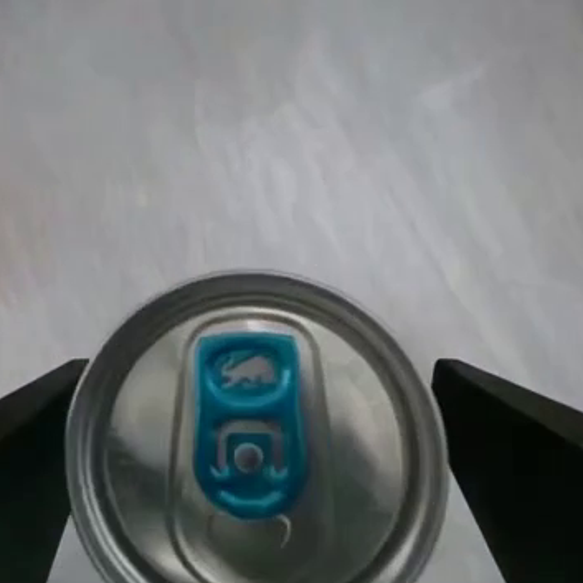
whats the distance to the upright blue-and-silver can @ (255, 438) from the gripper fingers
Approx. 3.4 centimeters.
